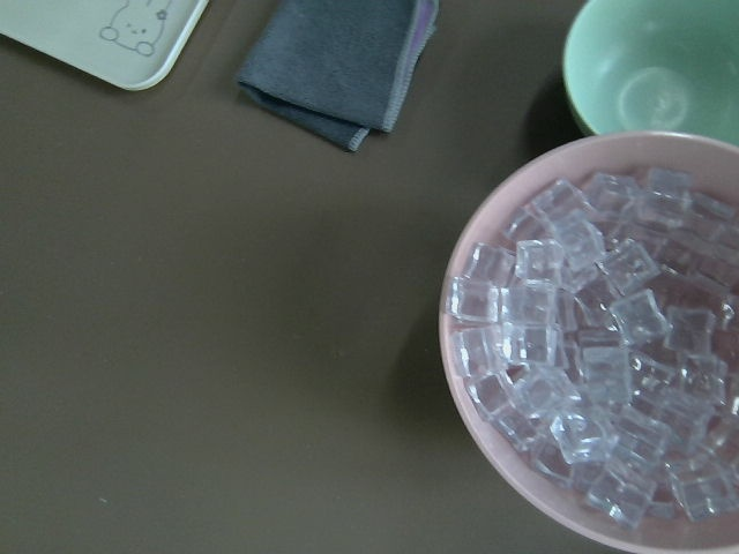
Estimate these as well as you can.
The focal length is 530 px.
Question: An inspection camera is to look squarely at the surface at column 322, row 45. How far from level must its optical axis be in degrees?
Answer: 88

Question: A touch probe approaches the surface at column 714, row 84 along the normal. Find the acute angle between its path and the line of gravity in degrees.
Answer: 7

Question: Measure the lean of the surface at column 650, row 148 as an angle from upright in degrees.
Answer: 31

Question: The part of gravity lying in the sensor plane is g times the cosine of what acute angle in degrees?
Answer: 75

